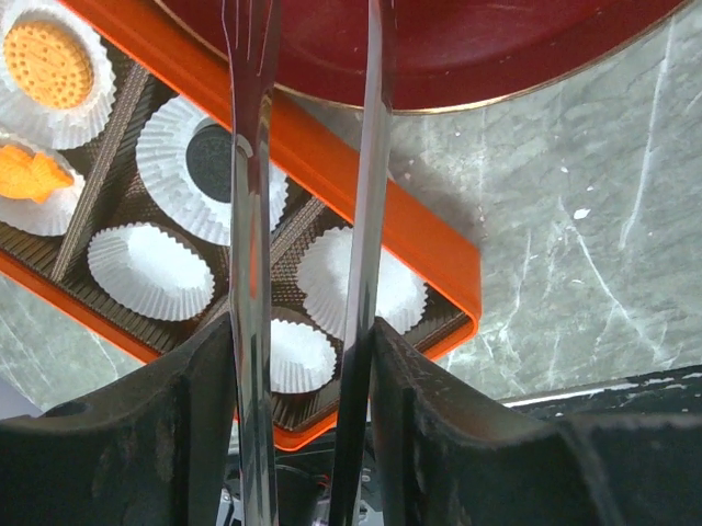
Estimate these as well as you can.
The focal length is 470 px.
straight-line distance the surface at (x=216, y=468) to the surface at (x=534, y=124) = 22 cm
the surface at (x=534, y=124) depth from viewpoint = 24 cm
the surface at (x=446, y=107) distance from lens = 22 cm
the surface at (x=182, y=414) depth estimate = 9 cm
depth to the surface at (x=344, y=149) = 26 cm
depth at the surface at (x=26, y=88) = 27 cm
camera-nearest of the surface at (x=216, y=468) and the surface at (x=256, y=76) = the surface at (x=216, y=468)
